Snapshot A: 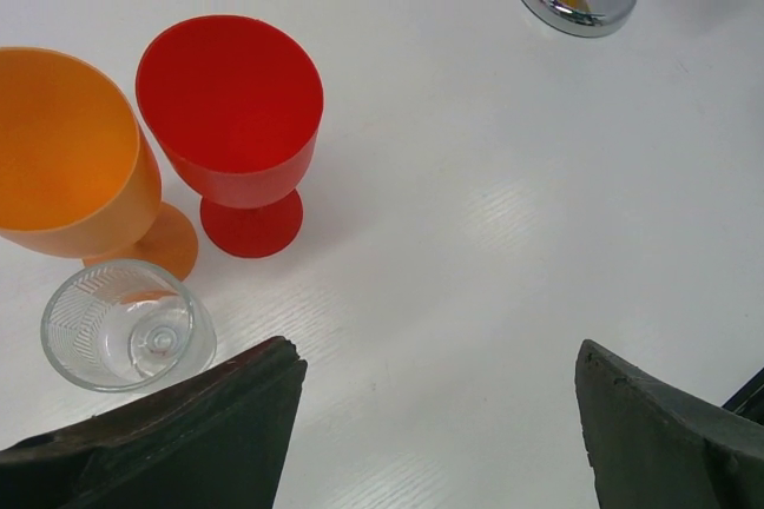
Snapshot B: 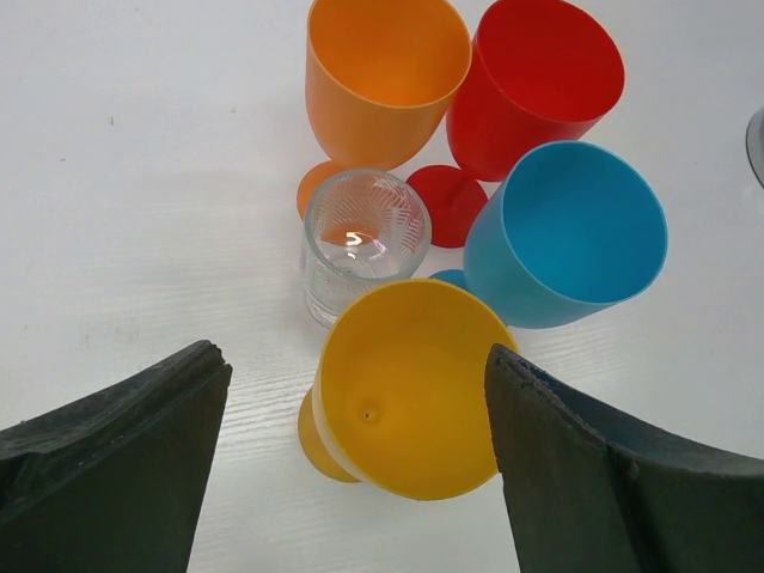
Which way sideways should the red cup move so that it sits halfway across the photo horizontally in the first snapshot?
right
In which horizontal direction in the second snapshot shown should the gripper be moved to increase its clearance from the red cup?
left
